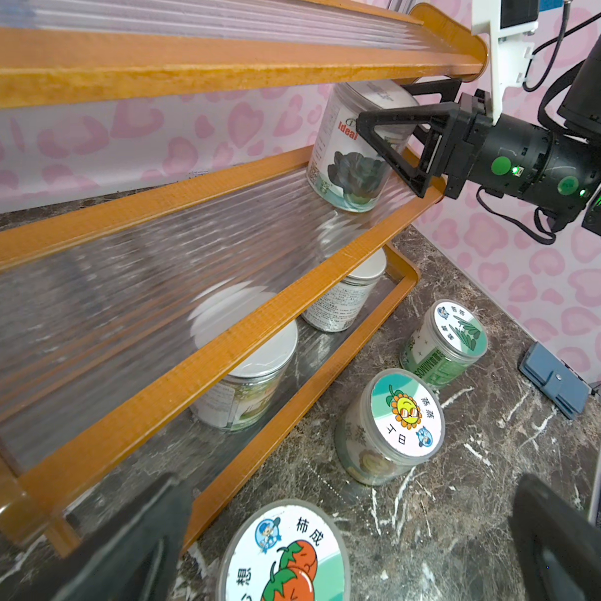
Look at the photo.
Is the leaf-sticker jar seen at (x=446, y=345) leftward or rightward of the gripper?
right
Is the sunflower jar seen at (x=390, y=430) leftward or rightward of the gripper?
right
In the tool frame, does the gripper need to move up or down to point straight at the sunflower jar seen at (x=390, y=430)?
down
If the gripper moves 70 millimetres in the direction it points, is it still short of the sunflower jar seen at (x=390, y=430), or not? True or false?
true
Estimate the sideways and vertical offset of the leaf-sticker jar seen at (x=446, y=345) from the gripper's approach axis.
right 11.7 centimetres; down 13.7 centimetres
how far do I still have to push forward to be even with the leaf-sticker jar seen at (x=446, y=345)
27.0 centimetres
